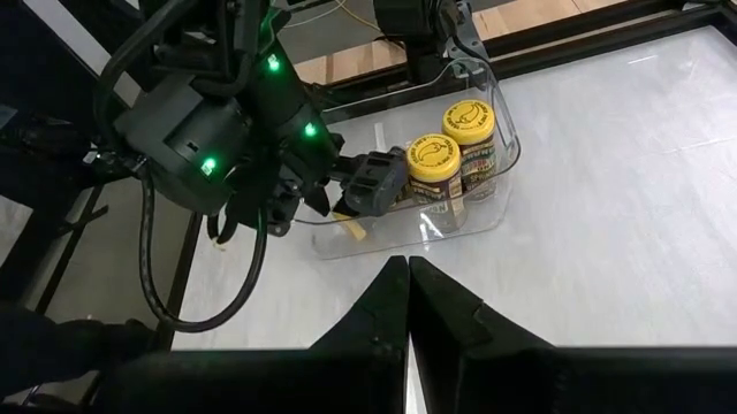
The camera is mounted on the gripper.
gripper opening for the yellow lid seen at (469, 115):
4.7 centimeters
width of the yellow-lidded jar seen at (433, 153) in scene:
4.6 centimeters
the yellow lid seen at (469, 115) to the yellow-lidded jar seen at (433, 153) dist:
5.5 centimeters
